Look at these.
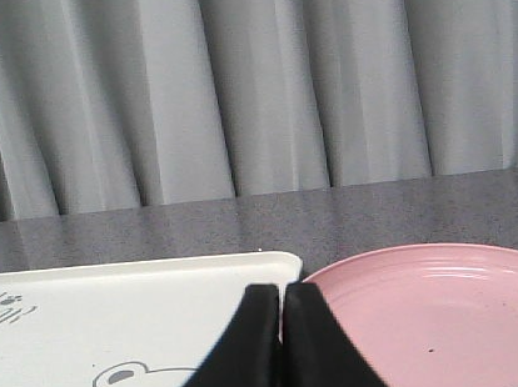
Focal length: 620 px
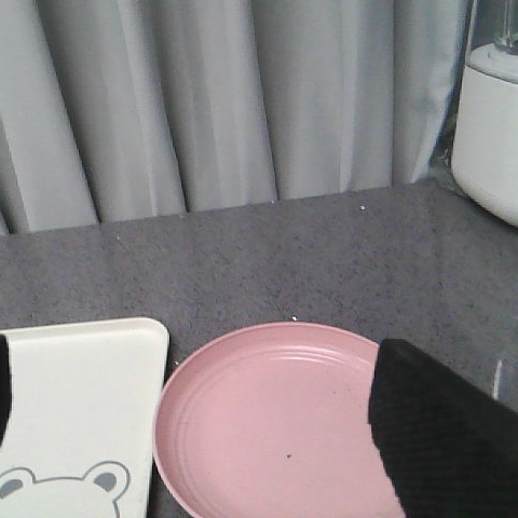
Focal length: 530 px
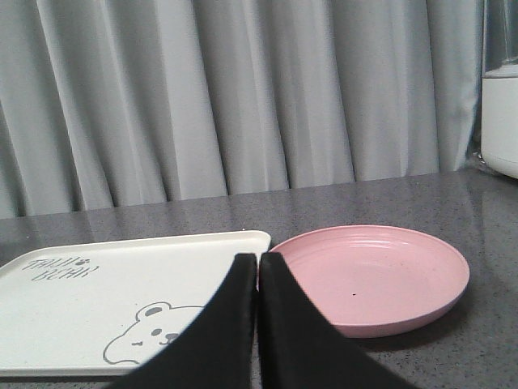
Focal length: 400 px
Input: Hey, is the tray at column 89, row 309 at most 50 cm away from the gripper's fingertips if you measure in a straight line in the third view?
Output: yes
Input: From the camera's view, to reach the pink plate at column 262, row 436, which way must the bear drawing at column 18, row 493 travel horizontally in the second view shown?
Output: right
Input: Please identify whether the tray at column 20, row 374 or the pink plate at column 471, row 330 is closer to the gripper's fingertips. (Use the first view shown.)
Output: the pink plate
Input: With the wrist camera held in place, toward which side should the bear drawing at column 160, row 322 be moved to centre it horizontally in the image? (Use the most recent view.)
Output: right
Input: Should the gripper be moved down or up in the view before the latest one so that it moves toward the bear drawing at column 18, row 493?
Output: down
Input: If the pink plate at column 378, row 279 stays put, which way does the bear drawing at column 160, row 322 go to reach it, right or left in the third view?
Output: right
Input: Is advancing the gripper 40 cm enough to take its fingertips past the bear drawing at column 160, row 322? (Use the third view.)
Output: yes
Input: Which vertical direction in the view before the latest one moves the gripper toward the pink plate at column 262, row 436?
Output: down
